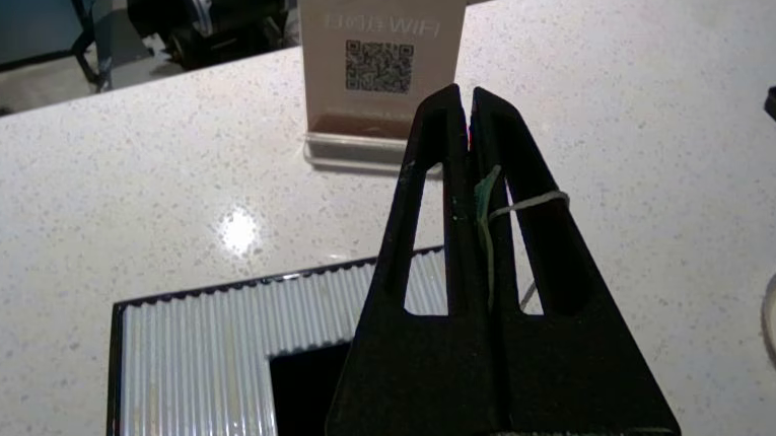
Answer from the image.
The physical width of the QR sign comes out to 1.7 inches.
